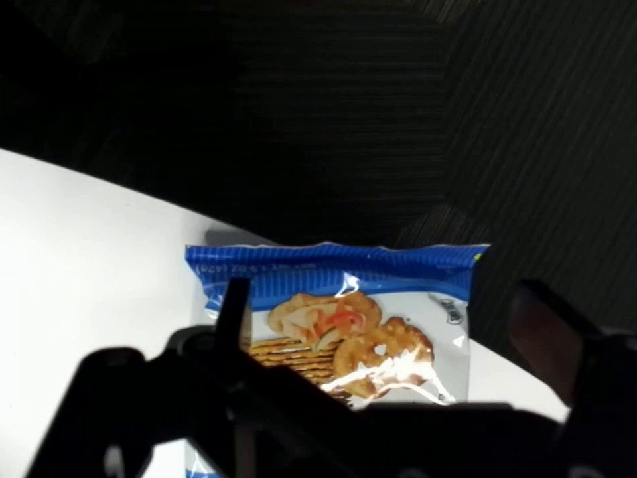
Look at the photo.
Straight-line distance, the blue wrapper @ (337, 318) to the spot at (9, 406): 156 mm.
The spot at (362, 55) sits 891 mm from the camera.
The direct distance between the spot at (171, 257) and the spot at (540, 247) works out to 943 mm.
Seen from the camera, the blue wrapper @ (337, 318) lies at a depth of 231 mm.
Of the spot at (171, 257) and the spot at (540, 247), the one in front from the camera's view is the spot at (171, 257).
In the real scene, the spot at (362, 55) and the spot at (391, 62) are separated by 54 mm, point to point.
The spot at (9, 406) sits 214 mm from the camera.
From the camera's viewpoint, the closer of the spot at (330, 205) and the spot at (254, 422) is the spot at (254, 422).
